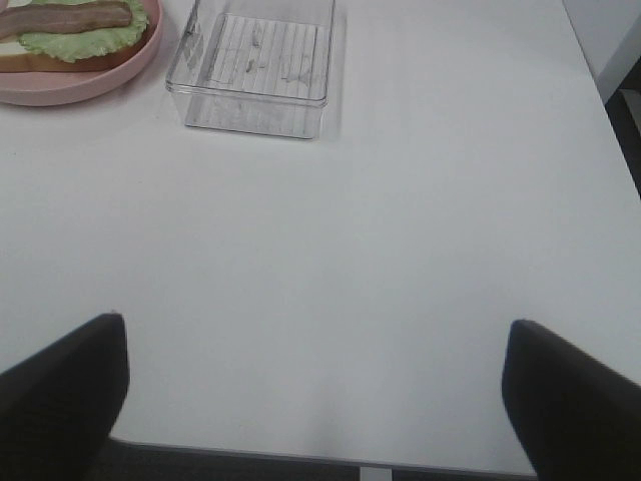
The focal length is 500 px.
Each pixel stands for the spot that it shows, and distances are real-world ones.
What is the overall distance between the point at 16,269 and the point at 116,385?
0.961 ft

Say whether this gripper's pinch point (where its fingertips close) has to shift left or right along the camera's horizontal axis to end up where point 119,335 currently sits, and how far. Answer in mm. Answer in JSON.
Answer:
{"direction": "left", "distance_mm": 46}

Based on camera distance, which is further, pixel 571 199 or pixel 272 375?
pixel 571 199

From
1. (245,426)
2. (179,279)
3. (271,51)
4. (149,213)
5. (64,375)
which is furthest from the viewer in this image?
(271,51)

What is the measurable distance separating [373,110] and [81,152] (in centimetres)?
25.7

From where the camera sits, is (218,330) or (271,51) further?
(271,51)

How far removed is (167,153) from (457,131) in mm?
259

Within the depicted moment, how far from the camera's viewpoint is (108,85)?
443mm

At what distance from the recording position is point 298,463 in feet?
0.981

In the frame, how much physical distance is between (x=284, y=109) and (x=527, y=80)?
26.3 cm

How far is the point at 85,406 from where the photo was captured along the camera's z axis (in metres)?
0.099

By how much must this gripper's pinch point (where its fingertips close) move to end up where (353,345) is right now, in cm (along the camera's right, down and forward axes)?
(2.2, 5.1, 21.9)

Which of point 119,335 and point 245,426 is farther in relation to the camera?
point 245,426

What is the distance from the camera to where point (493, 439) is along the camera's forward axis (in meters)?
0.312

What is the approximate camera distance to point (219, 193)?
40.3 centimetres

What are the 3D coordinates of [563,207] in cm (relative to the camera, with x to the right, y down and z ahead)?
(20.3, -1.3, 42.2)

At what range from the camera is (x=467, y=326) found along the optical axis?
1.160 ft

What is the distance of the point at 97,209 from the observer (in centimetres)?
38.6

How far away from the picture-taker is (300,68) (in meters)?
0.499

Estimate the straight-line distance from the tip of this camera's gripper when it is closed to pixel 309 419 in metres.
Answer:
0.211

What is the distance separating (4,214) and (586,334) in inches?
17.02

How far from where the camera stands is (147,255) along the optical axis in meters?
0.367

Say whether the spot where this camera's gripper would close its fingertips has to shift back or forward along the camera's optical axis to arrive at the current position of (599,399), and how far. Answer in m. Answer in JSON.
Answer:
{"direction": "back", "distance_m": 0.033}

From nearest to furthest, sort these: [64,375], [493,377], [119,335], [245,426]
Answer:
[64,375] → [119,335] → [245,426] → [493,377]

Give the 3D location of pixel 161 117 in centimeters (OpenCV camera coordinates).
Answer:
(-14.1, -9.3, 44.6)

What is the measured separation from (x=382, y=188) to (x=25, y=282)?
27.3cm

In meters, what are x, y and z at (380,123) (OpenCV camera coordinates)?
(0.055, -0.092, 0.462)
